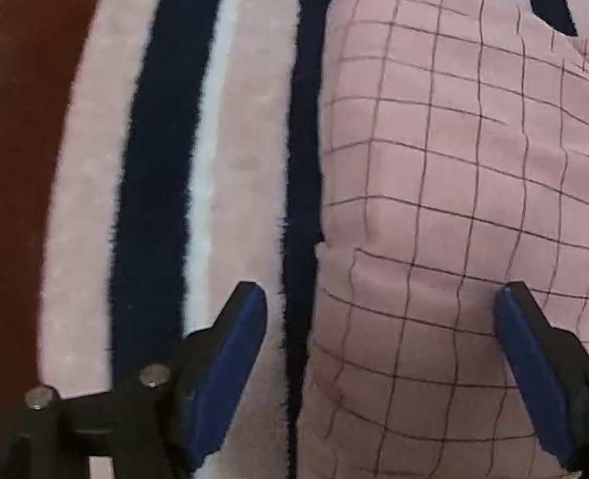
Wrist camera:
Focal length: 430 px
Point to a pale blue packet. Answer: I don't see any pale blue packet in this image.
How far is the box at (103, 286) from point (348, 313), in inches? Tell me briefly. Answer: I don't see the box anywhere in the frame.
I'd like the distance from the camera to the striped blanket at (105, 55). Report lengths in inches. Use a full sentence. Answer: The picture puts the striped blanket at (105, 55) at a depth of 7 inches.
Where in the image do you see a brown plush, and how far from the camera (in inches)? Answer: I can't see the brown plush here.
